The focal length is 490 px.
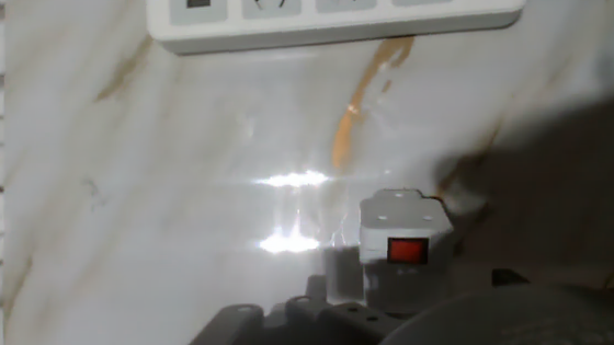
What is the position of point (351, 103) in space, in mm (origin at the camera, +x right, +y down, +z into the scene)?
(28, -43, 305)

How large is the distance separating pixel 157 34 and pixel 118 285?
15.7 cm

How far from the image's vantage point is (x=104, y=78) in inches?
12.71

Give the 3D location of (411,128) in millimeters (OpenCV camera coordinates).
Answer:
(64, -27, 301)

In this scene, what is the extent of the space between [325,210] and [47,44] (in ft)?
0.687

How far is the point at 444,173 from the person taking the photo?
0.977 feet

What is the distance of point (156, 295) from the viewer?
316 millimetres

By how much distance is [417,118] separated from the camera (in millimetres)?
301

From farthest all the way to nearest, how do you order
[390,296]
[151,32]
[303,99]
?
[303,99], [151,32], [390,296]

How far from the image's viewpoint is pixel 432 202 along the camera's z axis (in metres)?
0.256

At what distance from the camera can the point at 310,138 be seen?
1.009 feet

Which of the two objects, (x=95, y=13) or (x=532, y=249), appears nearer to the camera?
(x=532, y=249)

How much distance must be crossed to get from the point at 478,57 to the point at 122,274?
0.259 meters

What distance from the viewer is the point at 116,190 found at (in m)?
0.320

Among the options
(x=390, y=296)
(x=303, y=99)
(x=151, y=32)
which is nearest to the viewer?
(x=390, y=296)

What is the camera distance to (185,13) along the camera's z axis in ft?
0.936

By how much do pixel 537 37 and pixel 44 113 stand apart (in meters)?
0.312

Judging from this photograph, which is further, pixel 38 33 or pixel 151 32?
pixel 38 33

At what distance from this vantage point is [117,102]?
0.322 m

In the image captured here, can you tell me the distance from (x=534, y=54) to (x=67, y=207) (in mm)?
305

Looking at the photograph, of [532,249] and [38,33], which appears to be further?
[38,33]

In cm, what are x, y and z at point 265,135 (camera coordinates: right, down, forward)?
(-2.6, -2.3, 31.1)

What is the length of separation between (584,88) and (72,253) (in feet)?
1.087
